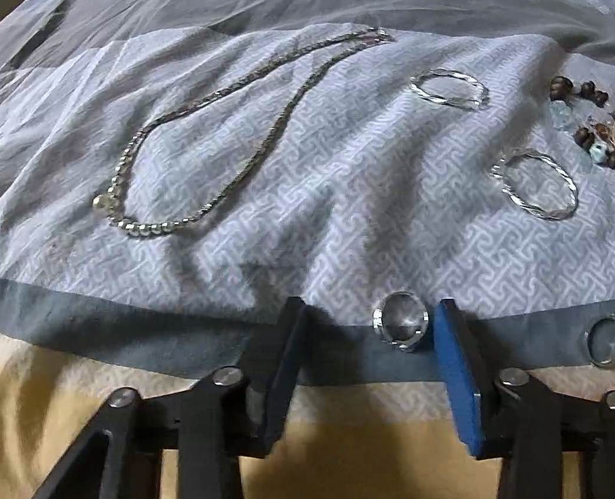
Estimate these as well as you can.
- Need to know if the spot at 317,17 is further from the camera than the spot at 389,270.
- Yes
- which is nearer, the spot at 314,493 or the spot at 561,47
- The spot at 314,493
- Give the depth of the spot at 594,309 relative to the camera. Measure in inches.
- Around 4.0 in
